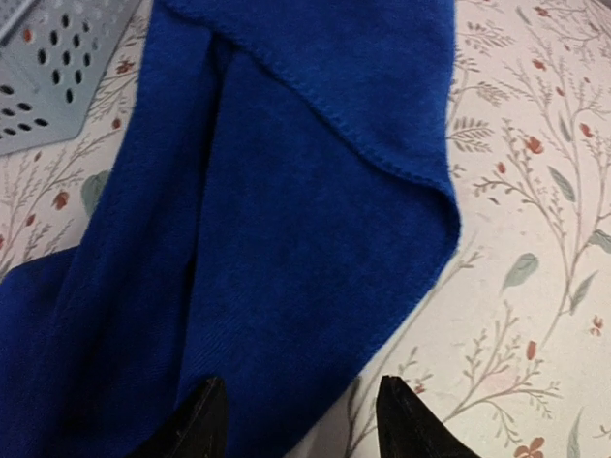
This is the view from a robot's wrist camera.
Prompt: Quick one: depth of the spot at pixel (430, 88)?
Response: approx. 12.8 cm

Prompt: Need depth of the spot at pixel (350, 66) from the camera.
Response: approx. 12.7 cm

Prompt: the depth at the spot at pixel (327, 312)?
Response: approx. 11.5 cm

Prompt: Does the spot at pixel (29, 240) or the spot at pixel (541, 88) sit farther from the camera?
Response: the spot at pixel (541, 88)

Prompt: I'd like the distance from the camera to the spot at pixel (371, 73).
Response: approx. 12.8 cm

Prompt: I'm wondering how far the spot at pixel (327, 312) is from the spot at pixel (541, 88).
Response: approx. 19.3 cm

